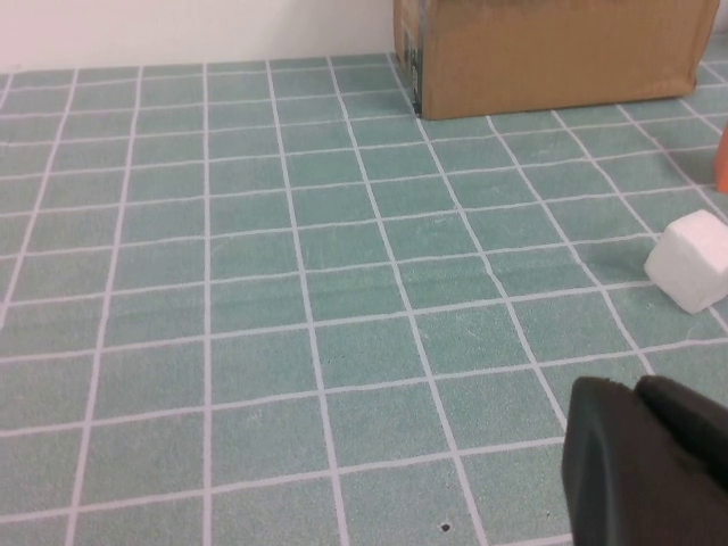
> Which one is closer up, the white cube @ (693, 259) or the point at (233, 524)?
point at (233, 524)
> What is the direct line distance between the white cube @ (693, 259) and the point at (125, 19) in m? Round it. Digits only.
0.44
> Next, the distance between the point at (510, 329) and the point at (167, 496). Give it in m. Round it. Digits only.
0.17
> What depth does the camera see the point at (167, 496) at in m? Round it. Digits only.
0.26
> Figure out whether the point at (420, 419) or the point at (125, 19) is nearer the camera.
point at (420, 419)
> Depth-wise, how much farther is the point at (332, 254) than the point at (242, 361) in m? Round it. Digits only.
0.06
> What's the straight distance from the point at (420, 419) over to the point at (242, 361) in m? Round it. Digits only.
0.09
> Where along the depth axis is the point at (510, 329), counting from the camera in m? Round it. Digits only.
0.33
